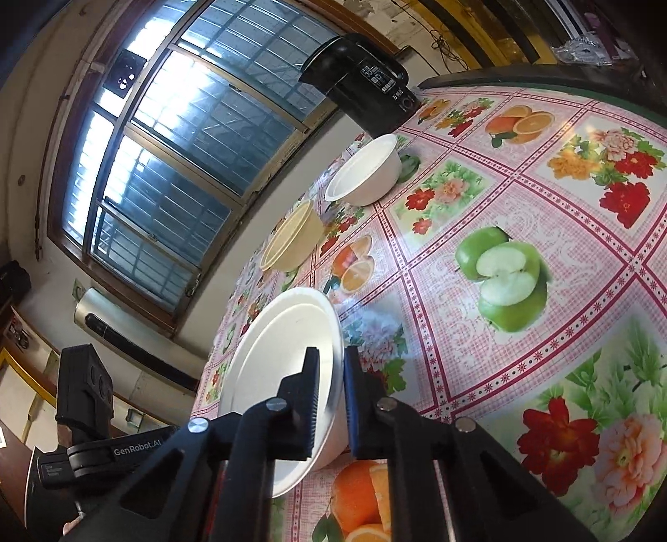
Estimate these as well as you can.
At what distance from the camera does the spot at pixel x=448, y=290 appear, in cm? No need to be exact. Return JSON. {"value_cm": 15}
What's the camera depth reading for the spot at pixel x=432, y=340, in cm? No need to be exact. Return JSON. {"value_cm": 14}
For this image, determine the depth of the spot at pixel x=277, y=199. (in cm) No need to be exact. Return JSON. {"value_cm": 137}
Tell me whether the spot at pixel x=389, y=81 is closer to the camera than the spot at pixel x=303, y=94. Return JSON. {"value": true}
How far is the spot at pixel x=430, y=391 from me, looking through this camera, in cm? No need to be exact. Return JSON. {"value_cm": 12}
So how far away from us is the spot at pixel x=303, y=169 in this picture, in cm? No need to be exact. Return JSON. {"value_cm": 127}
